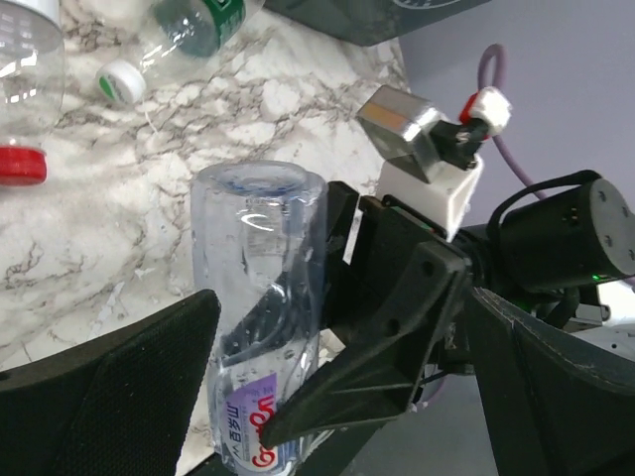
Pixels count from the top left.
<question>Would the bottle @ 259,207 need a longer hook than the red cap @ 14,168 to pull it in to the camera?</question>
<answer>no</answer>
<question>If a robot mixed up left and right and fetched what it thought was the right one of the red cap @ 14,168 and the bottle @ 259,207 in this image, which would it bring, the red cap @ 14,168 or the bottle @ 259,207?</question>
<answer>the red cap</answer>
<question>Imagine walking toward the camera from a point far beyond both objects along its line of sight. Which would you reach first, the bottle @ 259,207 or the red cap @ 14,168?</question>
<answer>the red cap</answer>
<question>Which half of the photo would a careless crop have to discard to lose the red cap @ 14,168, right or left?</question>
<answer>left</answer>
